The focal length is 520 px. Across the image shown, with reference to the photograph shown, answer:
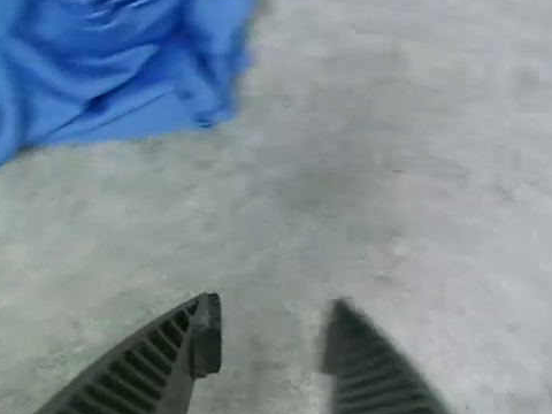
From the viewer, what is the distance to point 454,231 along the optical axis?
0.984 feet

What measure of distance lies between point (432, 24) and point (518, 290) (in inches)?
6.21

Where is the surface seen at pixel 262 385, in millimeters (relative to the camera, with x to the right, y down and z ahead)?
(-7, 92, 268)

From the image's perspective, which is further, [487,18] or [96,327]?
[487,18]

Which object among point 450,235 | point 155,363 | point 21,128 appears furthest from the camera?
point 450,235

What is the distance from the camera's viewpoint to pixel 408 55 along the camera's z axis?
297mm

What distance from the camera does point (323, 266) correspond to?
0.916 ft

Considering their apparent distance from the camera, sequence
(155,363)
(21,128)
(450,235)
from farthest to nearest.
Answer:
(450,235) → (21,128) → (155,363)

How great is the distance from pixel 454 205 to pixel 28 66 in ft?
0.759

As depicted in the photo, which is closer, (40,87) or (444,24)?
(40,87)

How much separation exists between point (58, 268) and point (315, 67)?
0.549 ft

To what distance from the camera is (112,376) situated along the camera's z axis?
9.5cm

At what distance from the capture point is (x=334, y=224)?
28.2 centimetres

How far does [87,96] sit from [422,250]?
192 millimetres

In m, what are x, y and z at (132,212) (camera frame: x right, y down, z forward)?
(-0.071, 0.003, 0.255)

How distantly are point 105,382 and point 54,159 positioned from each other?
179 mm

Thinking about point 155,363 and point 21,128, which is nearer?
point 155,363

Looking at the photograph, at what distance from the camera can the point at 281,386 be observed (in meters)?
0.271

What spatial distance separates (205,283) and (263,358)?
5.0 centimetres

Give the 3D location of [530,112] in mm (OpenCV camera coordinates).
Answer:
(147, -55, 316)

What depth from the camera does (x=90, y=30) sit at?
0.775ft

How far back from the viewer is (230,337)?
0.265m

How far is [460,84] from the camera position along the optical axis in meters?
0.304
